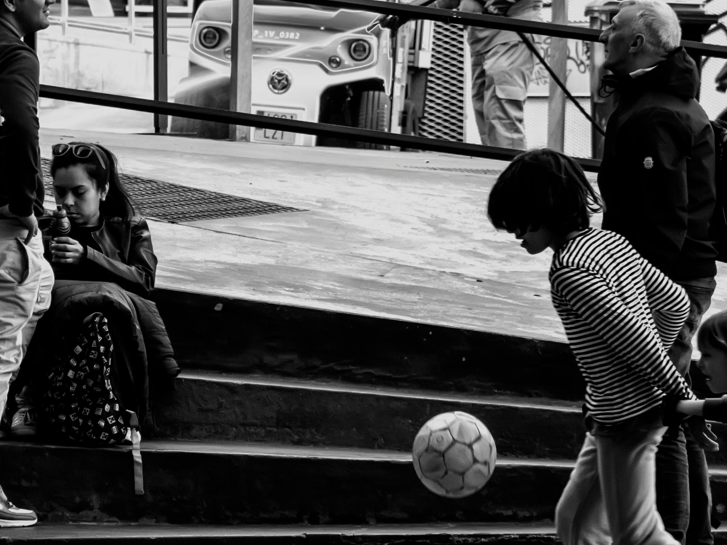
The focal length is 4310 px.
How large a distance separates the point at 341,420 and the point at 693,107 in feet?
8.68

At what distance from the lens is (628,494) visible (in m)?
11.6

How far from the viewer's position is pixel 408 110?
34.9m

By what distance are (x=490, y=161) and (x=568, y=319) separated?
616 inches

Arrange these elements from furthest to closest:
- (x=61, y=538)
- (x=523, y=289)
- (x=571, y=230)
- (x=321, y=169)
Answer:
1. (x=321, y=169)
2. (x=523, y=289)
3. (x=61, y=538)
4. (x=571, y=230)

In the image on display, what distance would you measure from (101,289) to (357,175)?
9.92 meters

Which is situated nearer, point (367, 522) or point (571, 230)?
point (571, 230)

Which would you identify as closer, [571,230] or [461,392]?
[571,230]

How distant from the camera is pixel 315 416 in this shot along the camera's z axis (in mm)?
15781

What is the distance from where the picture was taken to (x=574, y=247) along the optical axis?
11.7 meters

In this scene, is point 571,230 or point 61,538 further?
point 61,538

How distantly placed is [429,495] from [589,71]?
74.7 ft

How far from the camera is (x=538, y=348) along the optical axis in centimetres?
1633

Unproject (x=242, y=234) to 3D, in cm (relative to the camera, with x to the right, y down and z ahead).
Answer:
(-56, -18, 2000)

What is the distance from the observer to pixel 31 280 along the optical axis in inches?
559

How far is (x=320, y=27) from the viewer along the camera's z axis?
1314 inches

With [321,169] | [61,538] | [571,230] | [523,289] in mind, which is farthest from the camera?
[321,169]

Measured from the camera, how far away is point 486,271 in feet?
64.9

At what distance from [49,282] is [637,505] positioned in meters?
3.46

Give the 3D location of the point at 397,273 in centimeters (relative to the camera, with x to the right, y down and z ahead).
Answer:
(15, 1, 1890)

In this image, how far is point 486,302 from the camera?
1816 centimetres

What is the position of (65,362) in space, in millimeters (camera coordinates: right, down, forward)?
(-1027, 310, 14894)

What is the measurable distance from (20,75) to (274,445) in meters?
2.35
